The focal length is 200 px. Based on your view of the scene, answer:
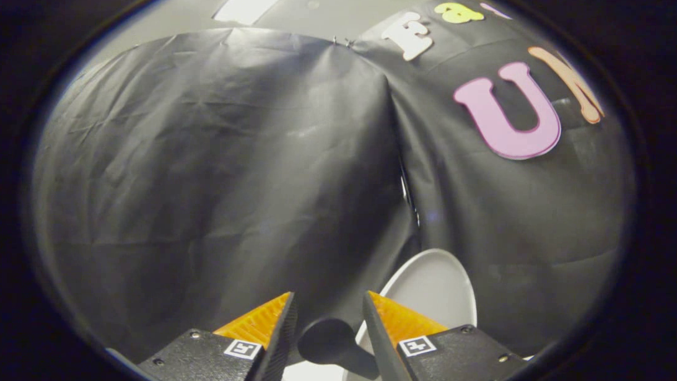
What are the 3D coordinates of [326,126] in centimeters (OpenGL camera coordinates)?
(-3.2, 19.6, -50.9)

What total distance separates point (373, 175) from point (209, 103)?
19.62 inches

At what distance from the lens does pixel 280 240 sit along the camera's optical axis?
37.4cm

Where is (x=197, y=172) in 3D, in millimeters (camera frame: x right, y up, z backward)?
(-305, 51, -354)

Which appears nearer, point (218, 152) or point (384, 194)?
point (218, 152)

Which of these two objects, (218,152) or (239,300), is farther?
(218,152)

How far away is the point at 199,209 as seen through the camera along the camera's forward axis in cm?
33.7

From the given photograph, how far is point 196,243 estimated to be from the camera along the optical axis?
1.028 feet

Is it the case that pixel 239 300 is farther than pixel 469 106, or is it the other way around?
pixel 469 106

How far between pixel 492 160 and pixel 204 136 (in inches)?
27.32

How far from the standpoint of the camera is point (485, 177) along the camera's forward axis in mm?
385

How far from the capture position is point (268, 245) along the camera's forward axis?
1.192 ft

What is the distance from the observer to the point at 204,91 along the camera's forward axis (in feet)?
1.285

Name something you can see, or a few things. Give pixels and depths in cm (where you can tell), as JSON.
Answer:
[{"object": "black cloth wall", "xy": [211, 180], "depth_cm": 36.6}, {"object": "white oval plastic toilet lid", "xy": [437, 285]}]

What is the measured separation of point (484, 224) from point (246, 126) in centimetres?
64.5

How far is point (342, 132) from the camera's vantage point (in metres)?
0.510

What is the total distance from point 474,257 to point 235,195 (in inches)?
22.63

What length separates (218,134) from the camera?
40.0 cm
